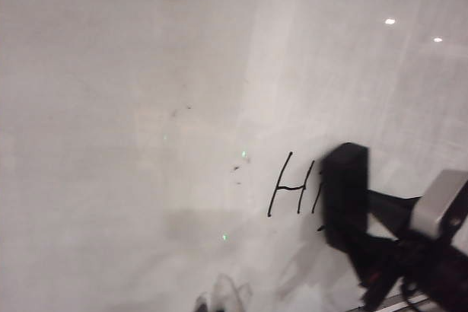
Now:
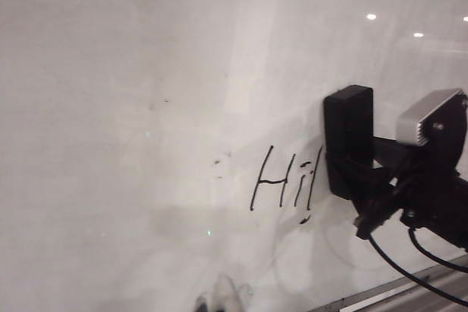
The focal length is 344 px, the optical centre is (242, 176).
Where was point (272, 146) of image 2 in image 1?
[291, 152]
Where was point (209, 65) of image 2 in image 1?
[231, 72]
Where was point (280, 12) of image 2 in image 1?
[302, 18]
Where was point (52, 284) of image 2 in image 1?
[72, 287]
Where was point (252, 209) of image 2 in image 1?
[269, 215]
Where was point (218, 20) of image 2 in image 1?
[241, 26]
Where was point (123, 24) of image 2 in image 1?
[147, 31]
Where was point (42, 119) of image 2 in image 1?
[67, 124]
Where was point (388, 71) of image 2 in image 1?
[410, 77]
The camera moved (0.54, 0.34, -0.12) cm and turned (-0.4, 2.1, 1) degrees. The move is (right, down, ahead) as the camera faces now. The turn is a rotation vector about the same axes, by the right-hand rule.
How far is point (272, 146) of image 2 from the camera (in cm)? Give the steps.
In image 1: (291, 152)
Lens distortion: small
Without the rotation = (291, 152) rotated by (0.4, -2.1, -1) degrees = (278, 149)
Disparity in x = 278 − 272 = 6 px, too small to triangulate
Estimated depth ≈ 34.0 cm
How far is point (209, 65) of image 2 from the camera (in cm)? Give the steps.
In image 1: (231, 72)
Lens distortion: small
Without the rotation = (231, 72) rotated by (0.4, -2.1, -1) degrees = (216, 69)
Disparity in x = 216 − 209 = 7 px, too small to triangulate
Estimated depth ≈ 27.4 cm
